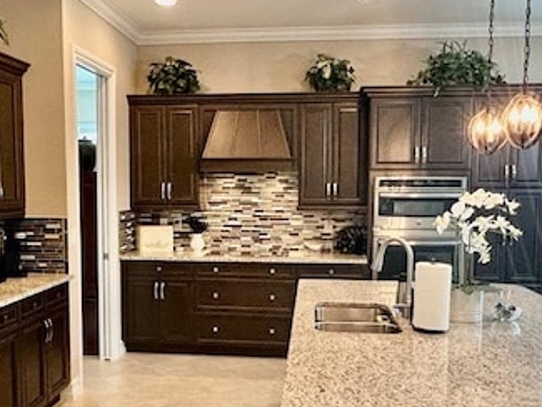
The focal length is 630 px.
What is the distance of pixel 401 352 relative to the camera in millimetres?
2291

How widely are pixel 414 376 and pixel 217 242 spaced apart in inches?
161

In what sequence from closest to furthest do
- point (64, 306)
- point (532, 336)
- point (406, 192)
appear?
point (532, 336) → point (64, 306) → point (406, 192)

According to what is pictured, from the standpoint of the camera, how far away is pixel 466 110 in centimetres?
532

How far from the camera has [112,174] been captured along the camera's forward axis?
5254 millimetres

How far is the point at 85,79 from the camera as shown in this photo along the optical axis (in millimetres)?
5859

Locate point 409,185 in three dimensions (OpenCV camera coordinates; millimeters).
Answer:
(1148, -137, 5301)

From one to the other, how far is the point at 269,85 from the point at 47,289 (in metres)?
2.98

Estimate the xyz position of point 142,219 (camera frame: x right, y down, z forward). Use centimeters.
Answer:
(-123, 16, 593)

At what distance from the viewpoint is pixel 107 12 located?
5040 millimetres

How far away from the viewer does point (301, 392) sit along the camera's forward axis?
1815mm

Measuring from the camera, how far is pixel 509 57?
18.8 ft

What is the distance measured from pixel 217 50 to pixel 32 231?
8.58ft

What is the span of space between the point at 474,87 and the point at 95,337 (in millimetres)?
3828

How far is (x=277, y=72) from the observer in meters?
5.92

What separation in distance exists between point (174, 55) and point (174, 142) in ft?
2.95

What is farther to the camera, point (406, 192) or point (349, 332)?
point (406, 192)

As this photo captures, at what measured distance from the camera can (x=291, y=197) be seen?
5889 mm

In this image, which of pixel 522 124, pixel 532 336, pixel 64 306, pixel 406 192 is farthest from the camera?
pixel 406 192

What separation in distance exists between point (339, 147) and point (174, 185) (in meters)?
1.52

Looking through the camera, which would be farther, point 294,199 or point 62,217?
point 294,199

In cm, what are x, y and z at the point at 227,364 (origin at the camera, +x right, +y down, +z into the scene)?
(-37, 137, 522)
